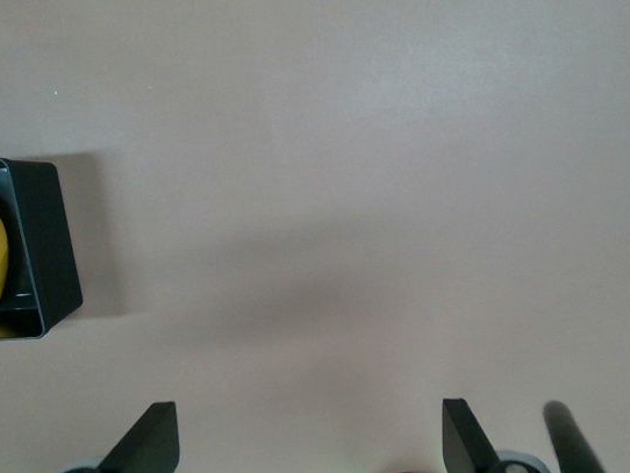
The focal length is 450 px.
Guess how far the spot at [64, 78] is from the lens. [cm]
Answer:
It's roughly 65.1 centimeters from the lens.
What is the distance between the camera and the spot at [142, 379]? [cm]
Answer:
I'd say 73.8 centimeters.
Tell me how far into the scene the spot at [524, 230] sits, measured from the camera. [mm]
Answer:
Depth: 622 millimeters.
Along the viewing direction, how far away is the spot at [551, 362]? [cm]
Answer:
65.5 centimeters, roughly.
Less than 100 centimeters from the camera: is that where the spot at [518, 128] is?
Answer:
Yep.
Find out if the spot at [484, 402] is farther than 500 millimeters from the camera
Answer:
Yep.
